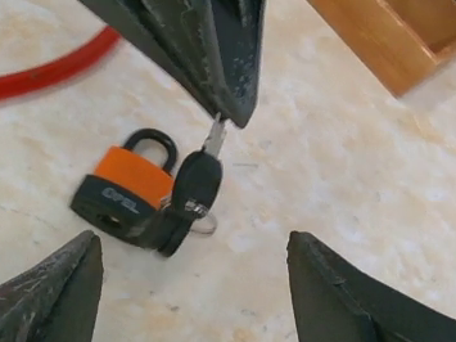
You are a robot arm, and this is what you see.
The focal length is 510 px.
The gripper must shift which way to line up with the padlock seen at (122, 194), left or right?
left
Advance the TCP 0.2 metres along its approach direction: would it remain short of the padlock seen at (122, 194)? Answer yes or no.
no
